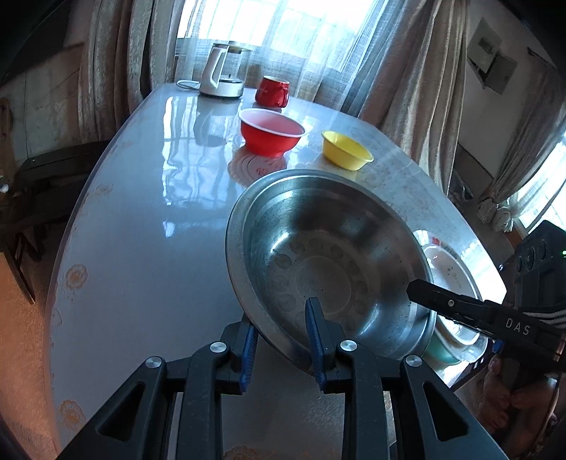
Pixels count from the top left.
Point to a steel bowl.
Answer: <329, 262>
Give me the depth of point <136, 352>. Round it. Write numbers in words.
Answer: twelve centimetres
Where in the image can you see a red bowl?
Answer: <271, 133>
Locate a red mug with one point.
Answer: <272, 91>
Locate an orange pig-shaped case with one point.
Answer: not in frame
